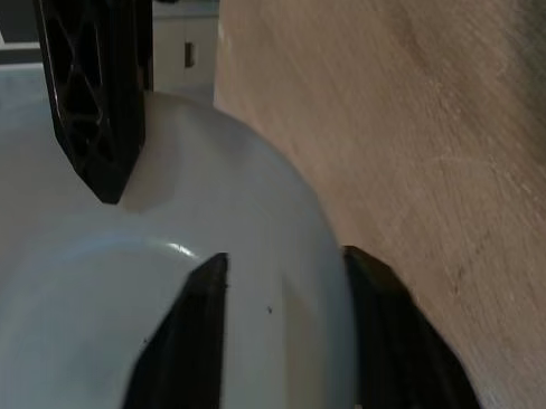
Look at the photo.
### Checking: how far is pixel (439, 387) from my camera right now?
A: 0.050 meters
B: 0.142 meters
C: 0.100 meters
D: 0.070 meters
D

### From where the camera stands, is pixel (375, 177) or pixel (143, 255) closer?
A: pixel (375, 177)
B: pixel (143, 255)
B

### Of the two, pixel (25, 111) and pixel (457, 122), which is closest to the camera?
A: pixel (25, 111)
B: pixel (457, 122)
A

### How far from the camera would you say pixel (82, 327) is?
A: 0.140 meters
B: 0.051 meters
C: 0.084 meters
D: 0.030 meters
A

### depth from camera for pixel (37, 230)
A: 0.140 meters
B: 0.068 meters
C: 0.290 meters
A

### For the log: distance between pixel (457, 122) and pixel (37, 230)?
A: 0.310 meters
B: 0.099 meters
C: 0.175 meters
C

